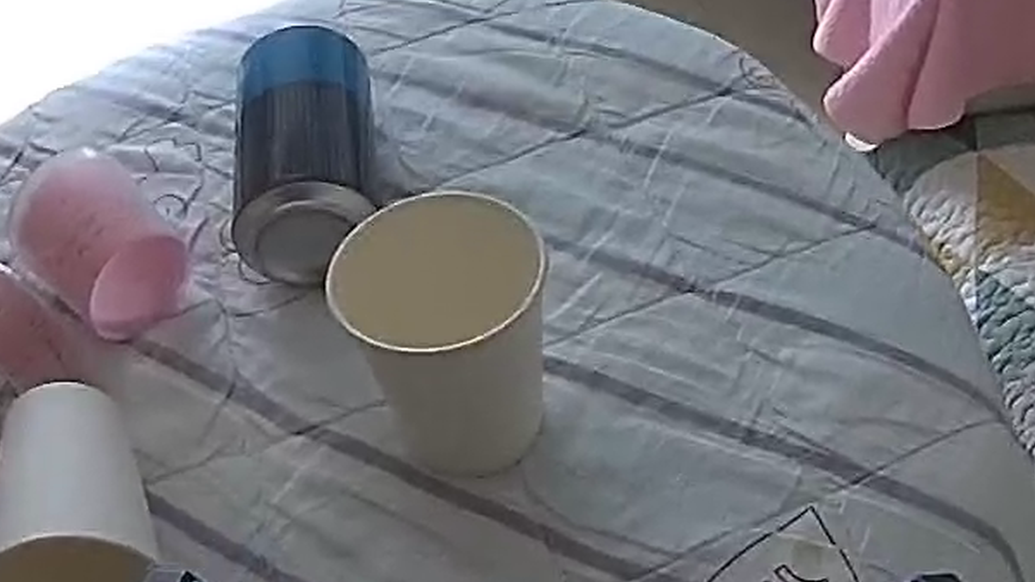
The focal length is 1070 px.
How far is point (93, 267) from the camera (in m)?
0.42
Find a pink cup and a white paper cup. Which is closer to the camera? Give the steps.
Pink cup: pixel (93, 236), depth ≈ 42.3 cm
White paper cup: pixel (438, 283), depth ≈ 35.8 cm
Comparison: 35.8 < 42.3
Closer to the camera: white paper cup
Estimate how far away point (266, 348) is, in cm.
44.7
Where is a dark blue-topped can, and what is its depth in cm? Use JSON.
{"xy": [303, 152], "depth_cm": 43.7}
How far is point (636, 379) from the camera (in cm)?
42.4
